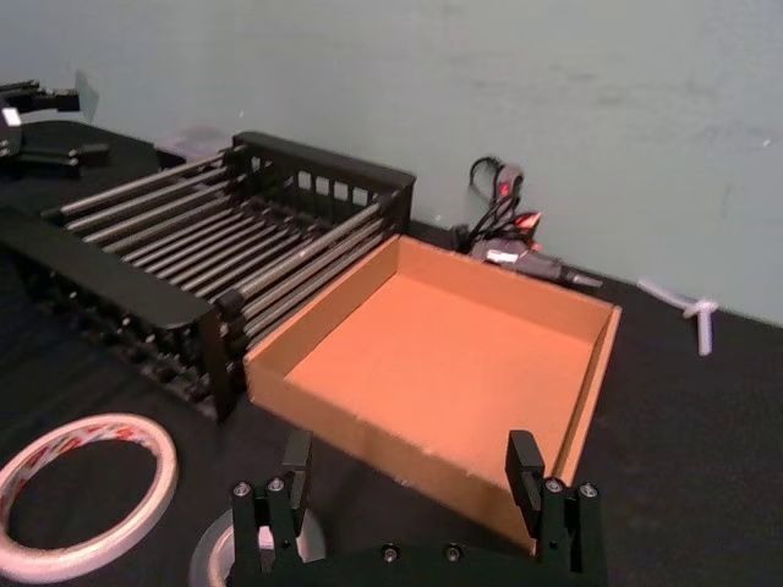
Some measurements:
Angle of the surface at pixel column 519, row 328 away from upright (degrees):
88
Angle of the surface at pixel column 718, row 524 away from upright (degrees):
90
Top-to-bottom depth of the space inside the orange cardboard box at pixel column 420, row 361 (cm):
3.8
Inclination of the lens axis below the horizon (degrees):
34
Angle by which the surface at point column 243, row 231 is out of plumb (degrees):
89
